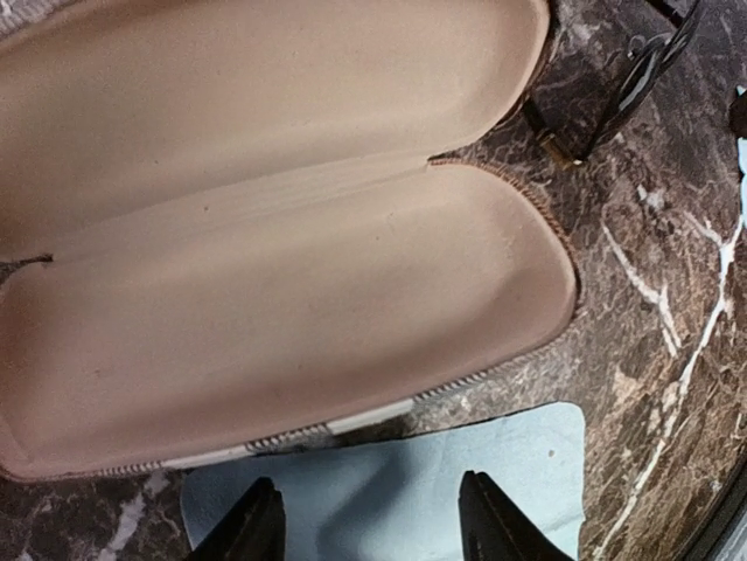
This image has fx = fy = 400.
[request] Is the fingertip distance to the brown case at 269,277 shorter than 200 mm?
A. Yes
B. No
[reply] A.
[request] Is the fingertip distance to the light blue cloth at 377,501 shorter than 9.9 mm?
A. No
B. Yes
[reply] A.
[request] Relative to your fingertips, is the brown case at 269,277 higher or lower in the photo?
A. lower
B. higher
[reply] B.
